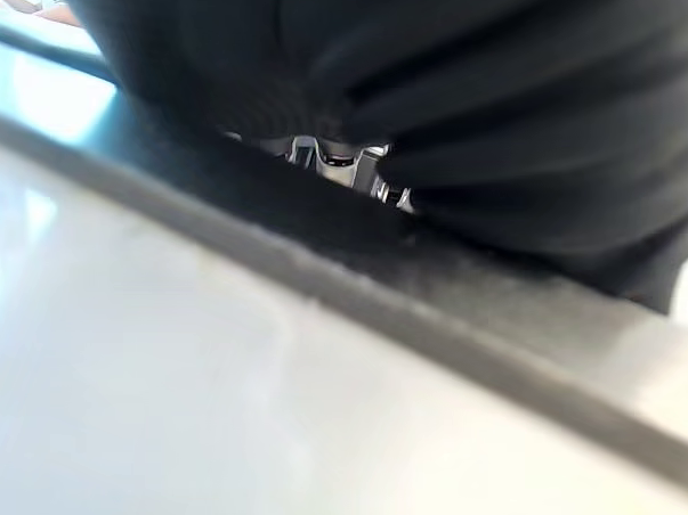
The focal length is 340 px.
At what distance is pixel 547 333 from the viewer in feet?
0.217

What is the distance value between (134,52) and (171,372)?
0.274 feet

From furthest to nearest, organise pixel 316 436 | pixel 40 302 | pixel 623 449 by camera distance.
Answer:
pixel 40 302
pixel 316 436
pixel 623 449

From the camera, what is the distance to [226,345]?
0.294ft

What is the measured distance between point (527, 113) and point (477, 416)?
0.209 feet

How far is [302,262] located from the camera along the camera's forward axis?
0.238 feet

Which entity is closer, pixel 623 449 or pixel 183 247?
pixel 623 449

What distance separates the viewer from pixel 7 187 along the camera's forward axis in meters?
0.142

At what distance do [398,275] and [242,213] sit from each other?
40mm

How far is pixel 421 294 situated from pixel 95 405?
0.078 meters

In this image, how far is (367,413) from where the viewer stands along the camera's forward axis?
7.9 centimetres

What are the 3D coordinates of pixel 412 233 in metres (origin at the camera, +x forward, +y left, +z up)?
(0.066, -0.013, 0.005)

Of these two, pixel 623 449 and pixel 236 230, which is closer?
pixel 623 449

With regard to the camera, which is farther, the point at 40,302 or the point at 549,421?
the point at 40,302

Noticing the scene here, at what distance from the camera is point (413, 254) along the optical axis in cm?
6.5

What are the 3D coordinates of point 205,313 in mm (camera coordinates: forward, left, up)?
(95, 37, -15)

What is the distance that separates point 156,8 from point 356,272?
68 mm

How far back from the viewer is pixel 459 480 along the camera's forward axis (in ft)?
0.227

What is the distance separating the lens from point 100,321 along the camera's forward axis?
94 millimetres

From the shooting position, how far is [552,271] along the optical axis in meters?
0.069

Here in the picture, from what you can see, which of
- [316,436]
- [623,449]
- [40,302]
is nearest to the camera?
[623,449]

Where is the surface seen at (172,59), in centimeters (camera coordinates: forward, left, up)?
(8.5, 4.1, 4.7)
